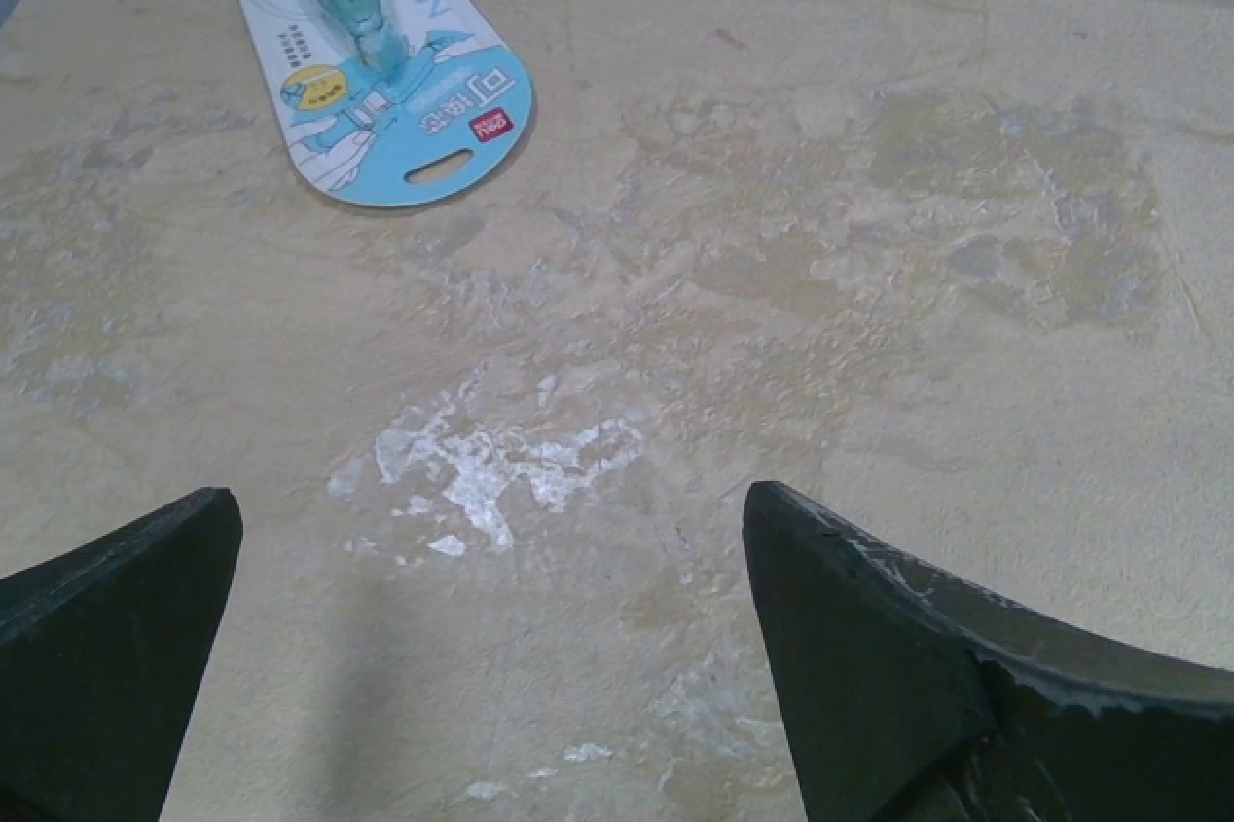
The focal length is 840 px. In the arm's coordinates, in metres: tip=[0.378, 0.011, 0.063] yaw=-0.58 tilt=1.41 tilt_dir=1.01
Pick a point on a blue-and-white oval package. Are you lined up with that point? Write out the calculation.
Blue-and-white oval package: pixel (382, 51)
Where the gripper would land if it went straight down: (528, 590)
Error right in the image: about -0.047 m
Error up in the image: about 0.177 m
Image right, in the arm's axes = (cos(yaw), sin(yaw)) = (cos(-0.58), sin(-0.58)) = (0.836, -0.548)
Image up, in the arm's axes = (-sin(yaw), cos(yaw)) = (0.548, 0.836)
Move = error right * image right + error up * image up = -0.047 * (0.836, -0.548) + 0.177 * (0.548, 0.836) = (0.058, 0.174) m
New position = tip + move = (0.378, 0.011) + (0.058, 0.174) = (0.436, 0.185) m
Distance to move = sqrt(0.058^2 + 0.174^2) = 0.183 m
Lined up (within 0.02 m)? 0.183 >= 0.02, so no
